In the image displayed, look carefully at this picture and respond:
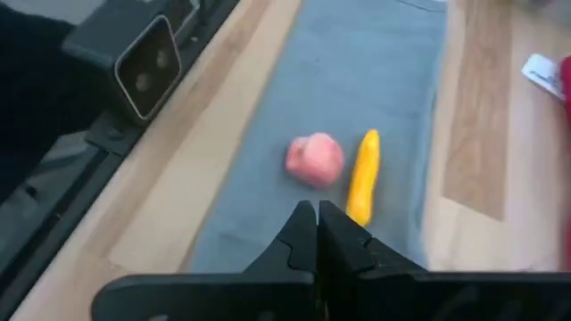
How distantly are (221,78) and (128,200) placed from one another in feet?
0.309

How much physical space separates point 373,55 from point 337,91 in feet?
0.154

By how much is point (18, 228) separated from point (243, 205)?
0.105 meters

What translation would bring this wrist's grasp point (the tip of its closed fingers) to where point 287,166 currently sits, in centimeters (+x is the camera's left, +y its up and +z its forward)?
(1.0, 1.6, 5.0)

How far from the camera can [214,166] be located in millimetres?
167

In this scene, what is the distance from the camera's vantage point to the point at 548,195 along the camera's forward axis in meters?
0.205

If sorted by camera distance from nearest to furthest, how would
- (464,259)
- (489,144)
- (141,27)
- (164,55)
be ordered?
(141,27) < (164,55) < (464,259) < (489,144)

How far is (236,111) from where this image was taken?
0.184m

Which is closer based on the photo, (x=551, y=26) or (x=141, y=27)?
(x=141, y=27)

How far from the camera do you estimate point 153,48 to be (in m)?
0.142

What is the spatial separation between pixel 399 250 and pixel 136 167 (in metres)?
0.151

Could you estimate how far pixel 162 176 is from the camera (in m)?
0.159

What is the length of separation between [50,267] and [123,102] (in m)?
0.083

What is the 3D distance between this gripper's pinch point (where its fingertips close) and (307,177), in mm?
48

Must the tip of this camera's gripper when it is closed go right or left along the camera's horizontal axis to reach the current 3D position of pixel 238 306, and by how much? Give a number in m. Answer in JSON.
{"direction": "left", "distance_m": 0.016}

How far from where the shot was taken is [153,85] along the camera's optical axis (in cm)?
15.2

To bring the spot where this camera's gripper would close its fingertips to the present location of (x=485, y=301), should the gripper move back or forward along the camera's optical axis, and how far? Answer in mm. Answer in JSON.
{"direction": "back", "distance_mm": 74}

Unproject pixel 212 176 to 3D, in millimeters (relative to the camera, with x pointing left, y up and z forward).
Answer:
(42, -8, 164)

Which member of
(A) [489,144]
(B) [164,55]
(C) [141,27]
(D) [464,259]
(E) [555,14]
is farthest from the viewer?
(E) [555,14]

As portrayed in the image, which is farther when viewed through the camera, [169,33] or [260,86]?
[260,86]

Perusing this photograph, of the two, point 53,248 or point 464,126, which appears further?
point 464,126

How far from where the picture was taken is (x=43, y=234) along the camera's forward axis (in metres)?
0.136

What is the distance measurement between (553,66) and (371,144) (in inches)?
8.82

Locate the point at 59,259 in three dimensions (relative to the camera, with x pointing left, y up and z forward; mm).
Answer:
(106, -46, 134)

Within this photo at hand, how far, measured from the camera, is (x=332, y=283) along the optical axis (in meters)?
0.079

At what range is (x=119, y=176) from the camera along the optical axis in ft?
0.506

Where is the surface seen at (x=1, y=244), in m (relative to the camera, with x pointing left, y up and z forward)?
(0.129, -0.038, 0.130)
